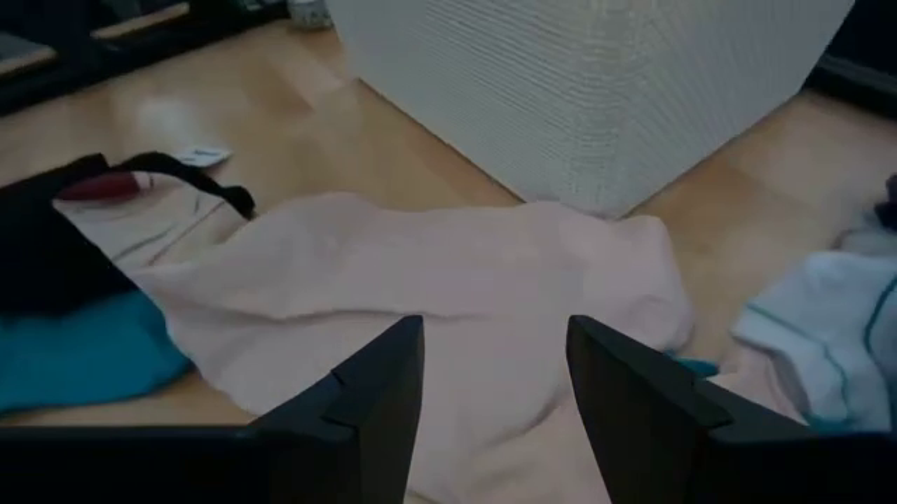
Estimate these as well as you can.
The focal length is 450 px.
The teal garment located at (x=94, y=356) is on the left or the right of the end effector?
left
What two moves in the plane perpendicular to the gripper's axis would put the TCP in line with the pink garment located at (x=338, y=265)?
left: 81 millimeters, then down: 50 millimeters
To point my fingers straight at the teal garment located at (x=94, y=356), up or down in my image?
down
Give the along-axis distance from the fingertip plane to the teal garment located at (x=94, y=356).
141 millimeters
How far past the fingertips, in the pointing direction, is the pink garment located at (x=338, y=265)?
166 millimeters
